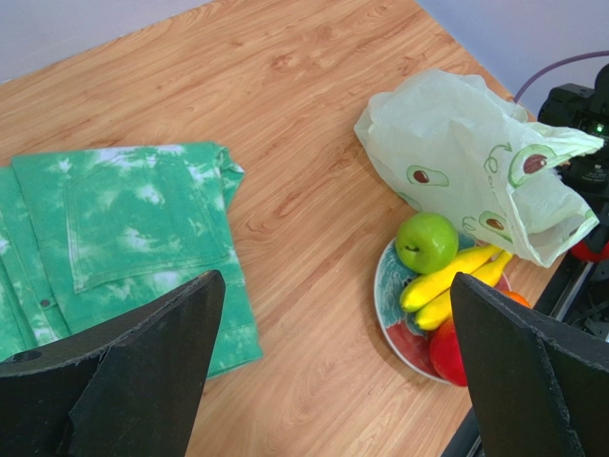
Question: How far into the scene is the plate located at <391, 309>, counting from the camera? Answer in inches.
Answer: 20.8 in

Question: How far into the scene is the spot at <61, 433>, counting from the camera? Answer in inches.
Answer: 2.6 in

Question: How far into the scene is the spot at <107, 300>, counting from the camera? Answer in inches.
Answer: 17.3 in

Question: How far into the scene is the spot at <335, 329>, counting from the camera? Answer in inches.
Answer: 20.4 in

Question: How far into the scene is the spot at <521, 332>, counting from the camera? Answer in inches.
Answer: 3.5 in

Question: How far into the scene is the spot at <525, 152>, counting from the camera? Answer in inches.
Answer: 16.1 in

